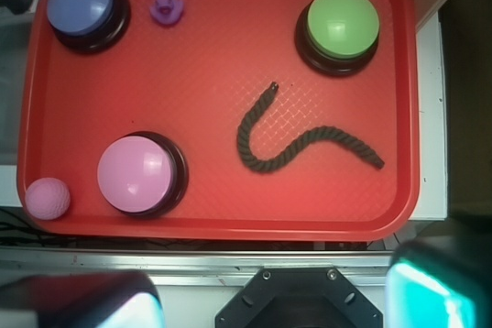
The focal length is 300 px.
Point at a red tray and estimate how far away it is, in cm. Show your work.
Location: (399, 96)
Edge pixels: (23, 100), (417, 100)
Size in the image = 417 - 23 = 394 px
Actual size: about 40.5 cm
Depth = focal length * actual size / size in the image = 300 * 40.5 / 394 = 30.8 cm
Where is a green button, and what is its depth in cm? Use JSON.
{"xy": [343, 19], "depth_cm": 28.5}
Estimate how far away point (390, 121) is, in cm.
31.5
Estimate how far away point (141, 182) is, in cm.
27.0
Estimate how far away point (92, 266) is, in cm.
29.4
